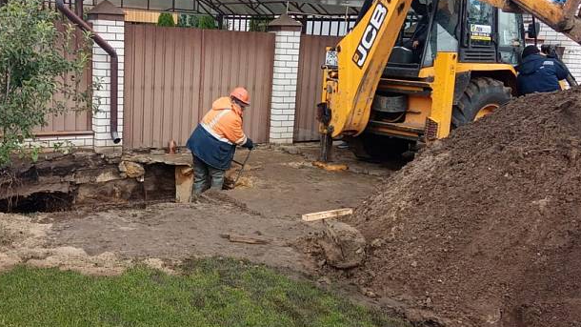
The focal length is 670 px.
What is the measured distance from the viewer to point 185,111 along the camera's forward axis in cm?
1128

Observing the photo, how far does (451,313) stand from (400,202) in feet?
5.53

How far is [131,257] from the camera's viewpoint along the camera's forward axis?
5.92m

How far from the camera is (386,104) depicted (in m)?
9.89

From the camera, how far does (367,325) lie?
490 cm

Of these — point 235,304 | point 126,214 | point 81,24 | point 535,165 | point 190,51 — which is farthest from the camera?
point 190,51

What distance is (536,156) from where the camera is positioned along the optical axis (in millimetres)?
6133

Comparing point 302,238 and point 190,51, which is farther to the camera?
point 190,51

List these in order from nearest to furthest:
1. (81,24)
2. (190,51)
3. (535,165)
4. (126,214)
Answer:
1. (535,165)
2. (126,214)
3. (81,24)
4. (190,51)

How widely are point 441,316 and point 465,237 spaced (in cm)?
88

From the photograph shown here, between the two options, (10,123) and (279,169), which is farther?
(279,169)

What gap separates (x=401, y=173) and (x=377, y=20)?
269cm

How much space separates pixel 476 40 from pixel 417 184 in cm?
373

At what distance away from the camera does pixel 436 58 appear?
9154 mm

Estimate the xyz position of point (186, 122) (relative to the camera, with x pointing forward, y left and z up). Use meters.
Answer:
(11.34, 1.79, 0.70)

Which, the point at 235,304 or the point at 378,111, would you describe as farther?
the point at 378,111

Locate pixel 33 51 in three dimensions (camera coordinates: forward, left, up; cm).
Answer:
(628, 248, 108)

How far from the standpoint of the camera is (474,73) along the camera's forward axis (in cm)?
989

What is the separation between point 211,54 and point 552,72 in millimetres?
5349

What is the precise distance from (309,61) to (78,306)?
8.50 m

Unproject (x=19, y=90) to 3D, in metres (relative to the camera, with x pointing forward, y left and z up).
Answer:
(6.36, 2.66, 0.72)

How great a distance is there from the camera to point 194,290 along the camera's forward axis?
17.3 feet

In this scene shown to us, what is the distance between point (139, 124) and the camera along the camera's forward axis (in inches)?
425
